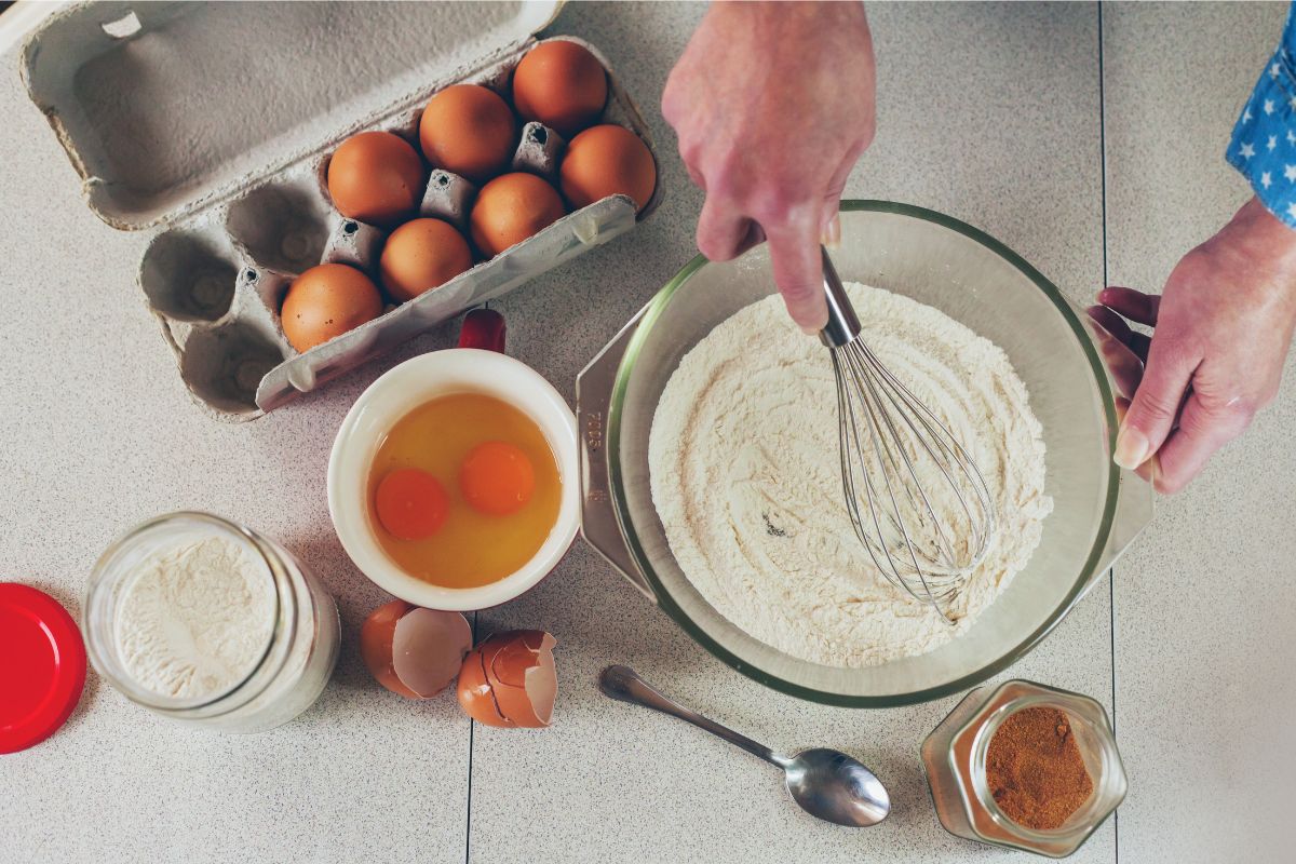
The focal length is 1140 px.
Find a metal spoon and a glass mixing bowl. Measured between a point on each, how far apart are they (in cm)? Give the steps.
Metal spoon: pixel (801, 772), depth: about 54.5 cm
Glass mixing bowl: pixel (958, 294), depth: about 53.1 cm
Difference across the image: about 23.8 cm
Depth difference = 54.5 - 53.1 = 1.4 cm
Total distance = sqrt(difference across the image^2 + depth difference^2) = sqrt(23.8^2 + 1.4^2) = 23.8 cm
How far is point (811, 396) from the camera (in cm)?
52.8
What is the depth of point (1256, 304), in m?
0.476
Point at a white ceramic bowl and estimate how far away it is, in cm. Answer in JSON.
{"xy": [406, 401], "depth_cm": 53.0}
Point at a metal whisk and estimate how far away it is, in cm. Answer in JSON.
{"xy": [902, 470], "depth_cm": 52.8}
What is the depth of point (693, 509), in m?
0.519
